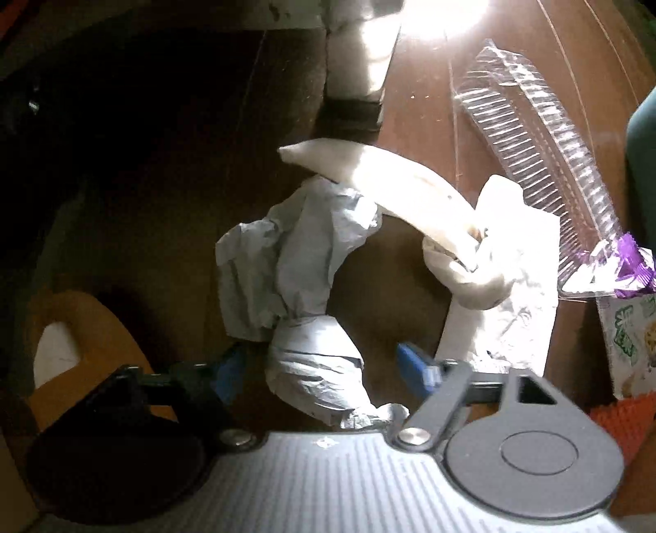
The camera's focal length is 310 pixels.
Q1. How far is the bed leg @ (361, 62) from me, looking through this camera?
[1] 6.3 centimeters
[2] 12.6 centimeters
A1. 2

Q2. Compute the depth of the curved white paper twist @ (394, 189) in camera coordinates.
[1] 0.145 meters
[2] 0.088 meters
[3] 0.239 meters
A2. 1

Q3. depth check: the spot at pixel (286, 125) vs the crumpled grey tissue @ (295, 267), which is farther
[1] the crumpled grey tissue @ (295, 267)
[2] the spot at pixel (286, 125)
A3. 2

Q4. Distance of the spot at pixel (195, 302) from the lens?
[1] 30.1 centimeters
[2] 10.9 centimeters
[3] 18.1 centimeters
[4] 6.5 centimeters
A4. 3

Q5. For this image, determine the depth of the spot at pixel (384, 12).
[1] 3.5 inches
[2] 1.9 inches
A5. 1

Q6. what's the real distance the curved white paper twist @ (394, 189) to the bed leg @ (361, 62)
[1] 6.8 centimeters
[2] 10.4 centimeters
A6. 1

